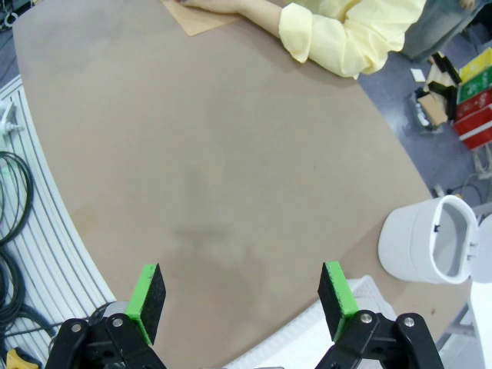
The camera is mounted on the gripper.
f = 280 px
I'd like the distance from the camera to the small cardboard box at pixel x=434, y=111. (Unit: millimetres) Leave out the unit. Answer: 1530
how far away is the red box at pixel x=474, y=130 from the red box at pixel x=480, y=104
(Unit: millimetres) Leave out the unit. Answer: 217
